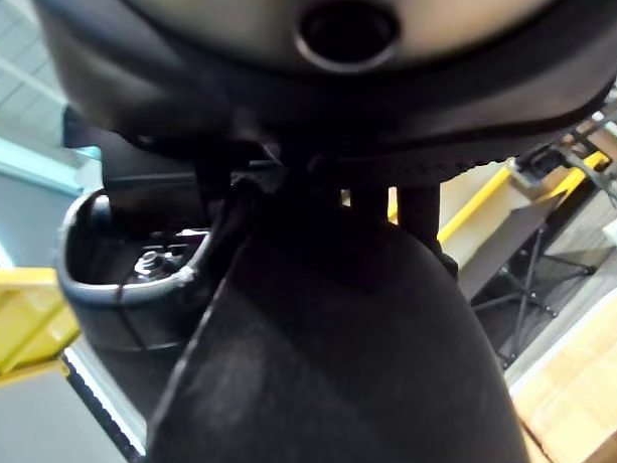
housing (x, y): [330, 362]
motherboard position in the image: Not in view.
